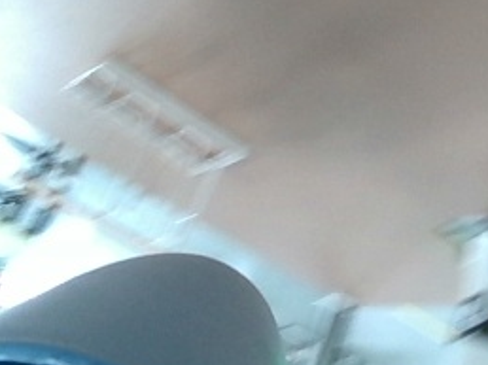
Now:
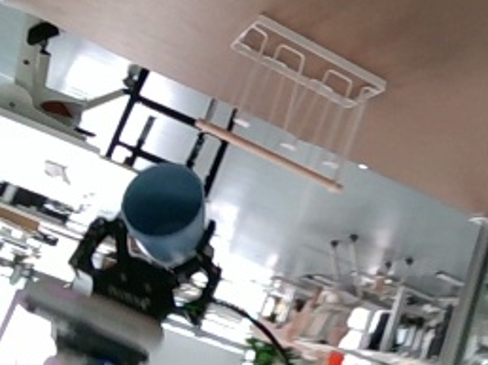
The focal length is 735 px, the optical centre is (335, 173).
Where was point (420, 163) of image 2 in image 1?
[276, 236]
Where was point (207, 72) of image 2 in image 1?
[38, 109]
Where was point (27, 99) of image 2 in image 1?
out of view
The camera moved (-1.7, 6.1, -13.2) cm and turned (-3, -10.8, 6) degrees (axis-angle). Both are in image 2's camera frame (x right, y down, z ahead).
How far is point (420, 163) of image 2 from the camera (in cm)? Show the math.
Same point in image 1: (276, 236)
Lens distortion: small
Without the rotation = (276, 236) rotated by (3, 10.8, -6) degrees = (420, 196)
Shift in y = 196 − 163 = 33 px
Pixels from centre = 196 − 173 = 23 px
Depth = (focal length × move down − pixels from centre × move ahead) / shift = (735 × 6.1 − 23 × (-13.2)) / 33 = (4483.5 − (-303.6)) / 33 = 4787.1 / 33 = 145.1 cm
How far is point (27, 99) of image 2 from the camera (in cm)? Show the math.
Same point in image 1: out of view, so can't triangulate
Estimated depth ≈ 248.2 cm
